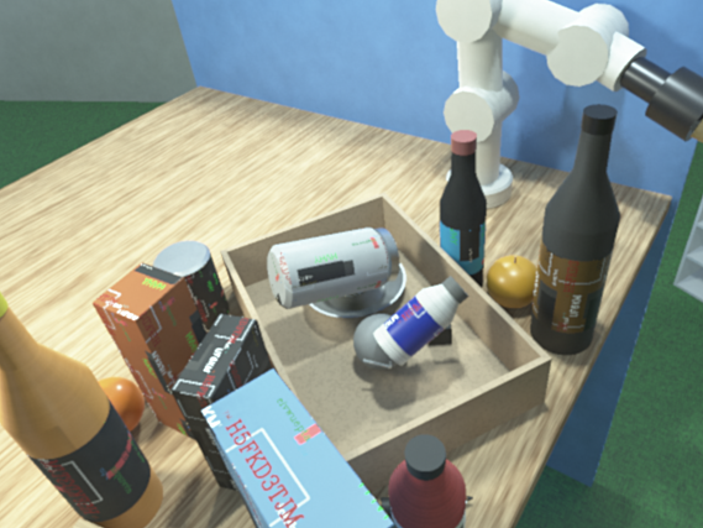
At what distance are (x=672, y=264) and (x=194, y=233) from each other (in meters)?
1.82

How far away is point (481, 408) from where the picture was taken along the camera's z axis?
586mm

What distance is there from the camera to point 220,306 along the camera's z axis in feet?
2.56

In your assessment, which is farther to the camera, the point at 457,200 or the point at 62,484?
the point at 457,200

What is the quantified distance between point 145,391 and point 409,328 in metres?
0.30

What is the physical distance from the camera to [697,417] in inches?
62.74

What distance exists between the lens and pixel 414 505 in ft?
1.40

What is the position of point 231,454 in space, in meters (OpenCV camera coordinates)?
(-0.085, 0.136, 0.410)

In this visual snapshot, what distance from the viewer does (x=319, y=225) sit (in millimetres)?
839

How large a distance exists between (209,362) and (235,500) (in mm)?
172

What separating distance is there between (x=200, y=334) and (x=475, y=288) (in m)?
0.32

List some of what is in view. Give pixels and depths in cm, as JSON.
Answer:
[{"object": "can", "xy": [197, 276], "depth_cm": 72.6}, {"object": "bottle", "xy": [463, 208], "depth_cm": 68.9}, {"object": "jar", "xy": [331, 266], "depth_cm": 66.5}]

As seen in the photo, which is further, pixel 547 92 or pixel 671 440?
pixel 671 440

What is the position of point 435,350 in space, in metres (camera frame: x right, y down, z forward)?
(0.105, 0.108, 0.711)

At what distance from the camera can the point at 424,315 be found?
0.60 meters

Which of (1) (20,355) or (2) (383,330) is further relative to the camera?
(2) (383,330)

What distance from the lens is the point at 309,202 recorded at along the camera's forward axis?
3.294ft

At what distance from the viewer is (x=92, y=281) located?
90.1 centimetres
